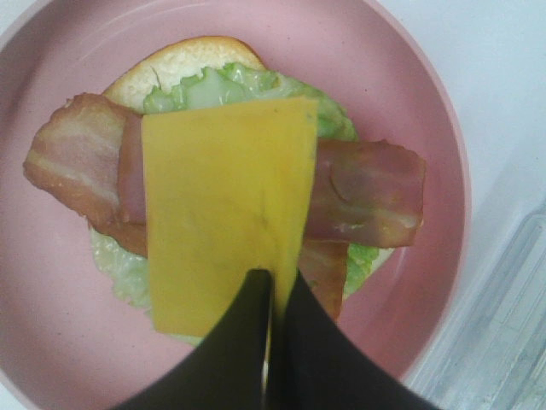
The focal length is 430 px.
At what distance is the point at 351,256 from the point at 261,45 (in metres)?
0.101

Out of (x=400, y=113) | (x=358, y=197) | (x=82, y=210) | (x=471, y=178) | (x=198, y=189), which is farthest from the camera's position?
(x=471, y=178)

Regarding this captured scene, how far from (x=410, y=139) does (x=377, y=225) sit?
0.047m

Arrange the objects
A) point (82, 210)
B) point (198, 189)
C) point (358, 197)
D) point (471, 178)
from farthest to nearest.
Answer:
point (471, 178) → point (358, 197) → point (82, 210) → point (198, 189)

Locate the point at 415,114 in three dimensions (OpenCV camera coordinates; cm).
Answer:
(6.5, -3.4, 19.4)

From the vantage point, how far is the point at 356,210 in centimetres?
17.7

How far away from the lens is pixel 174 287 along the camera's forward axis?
144 mm

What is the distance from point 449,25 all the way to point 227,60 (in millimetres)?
117

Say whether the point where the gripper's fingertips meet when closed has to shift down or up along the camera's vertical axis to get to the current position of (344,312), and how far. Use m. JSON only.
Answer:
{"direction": "down", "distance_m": 0.028}

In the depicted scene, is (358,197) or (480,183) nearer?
(358,197)

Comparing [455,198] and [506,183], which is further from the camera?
[506,183]

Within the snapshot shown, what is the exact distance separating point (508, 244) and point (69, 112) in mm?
216

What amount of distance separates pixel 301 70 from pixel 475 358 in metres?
0.173

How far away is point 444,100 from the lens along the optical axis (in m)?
0.180

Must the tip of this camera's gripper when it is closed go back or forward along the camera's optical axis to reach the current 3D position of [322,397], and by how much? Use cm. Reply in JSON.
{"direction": "back", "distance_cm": 5.8}

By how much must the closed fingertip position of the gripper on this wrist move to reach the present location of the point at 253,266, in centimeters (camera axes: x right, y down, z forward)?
(-0.6, -0.8, 1.0)

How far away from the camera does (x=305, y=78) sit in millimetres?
196

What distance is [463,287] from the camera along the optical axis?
22.3 cm

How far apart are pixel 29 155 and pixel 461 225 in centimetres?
17.4

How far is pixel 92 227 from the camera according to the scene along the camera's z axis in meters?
0.159

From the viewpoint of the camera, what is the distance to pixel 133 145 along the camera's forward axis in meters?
0.156

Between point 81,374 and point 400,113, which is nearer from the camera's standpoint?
point 81,374

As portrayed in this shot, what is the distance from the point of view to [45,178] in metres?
0.154

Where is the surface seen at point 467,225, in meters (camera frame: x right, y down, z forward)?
(0.083, 0.015, 0.185)

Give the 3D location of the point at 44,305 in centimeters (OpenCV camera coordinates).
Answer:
(-9.3, 4.7, 17.6)

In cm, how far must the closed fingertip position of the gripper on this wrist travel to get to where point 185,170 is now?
4.9

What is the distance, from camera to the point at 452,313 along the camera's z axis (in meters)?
0.223
